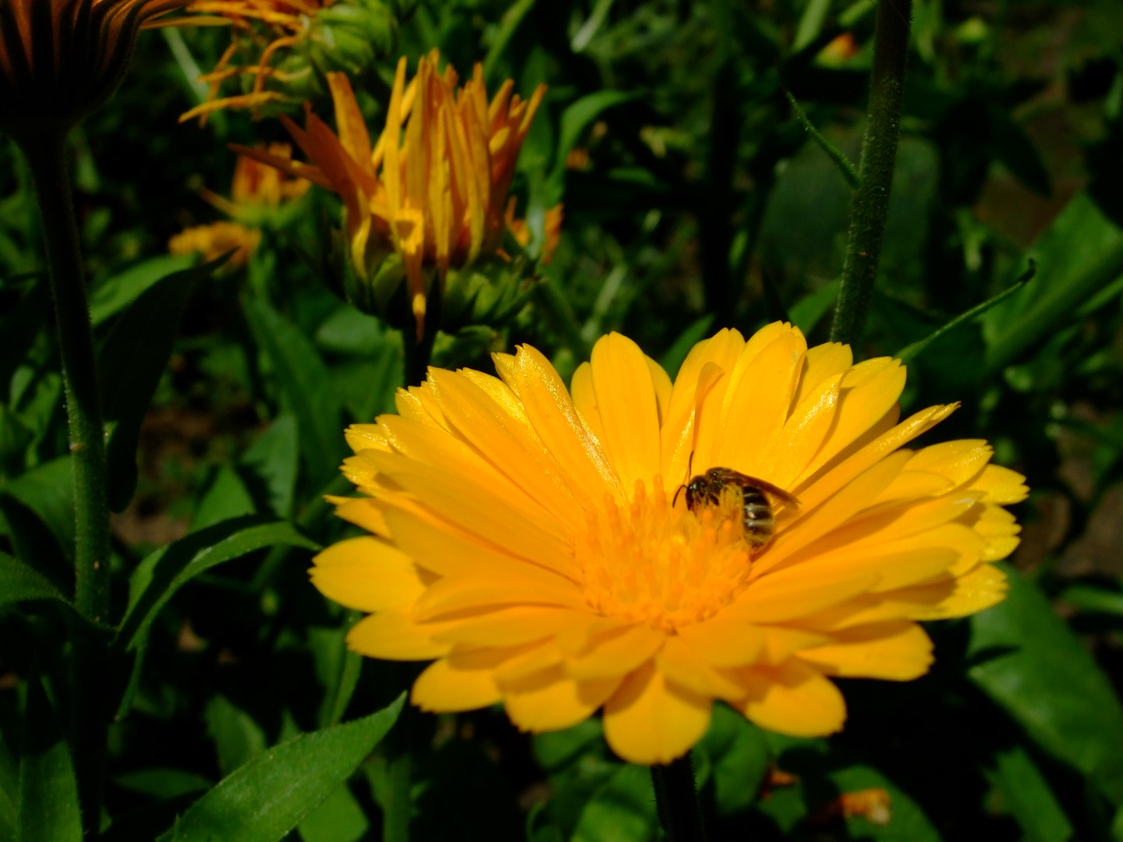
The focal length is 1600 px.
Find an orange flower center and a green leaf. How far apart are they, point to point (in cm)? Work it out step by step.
Orange flower center: pixel (661, 559), depth ≈ 15.1 cm
Green leaf: pixel (138, 370), depth ≈ 16.3 cm
Offset across the image ≈ 5.6 cm
Depth offset = 16.3 - 15.1 = 1.2 cm
Straight-line distance = √(offset across the image² + depth offset²) = √(5.6² + 1.2²) = 5.7 cm
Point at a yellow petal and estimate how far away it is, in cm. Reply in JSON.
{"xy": [510, 625], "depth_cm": 12.2}
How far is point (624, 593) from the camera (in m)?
0.142
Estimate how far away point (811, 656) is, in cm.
11.9
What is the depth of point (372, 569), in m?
0.129
